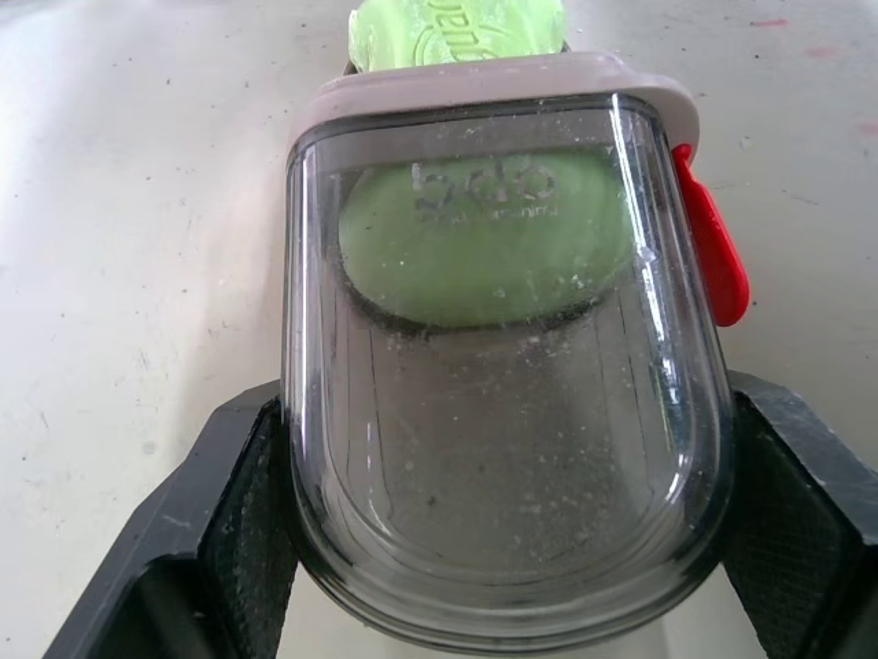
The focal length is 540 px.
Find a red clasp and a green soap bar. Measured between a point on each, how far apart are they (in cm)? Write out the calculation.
Red clasp: pixel (718, 240), depth ≈ 10.2 cm
Green soap bar: pixel (473, 240), depth ≈ 8.4 cm
Offset across the image ≈ 4.8 cm
Depth offset = 10.2 - 8.4 = 1.8 cm
Distance = sqrt(offset across the image^2 + depth offset^2) = sqrt(4.8^2 + 1.8^2) = 5.1 cm
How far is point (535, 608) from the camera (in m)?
0.069
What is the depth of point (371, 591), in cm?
7.1
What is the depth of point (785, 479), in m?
0.065
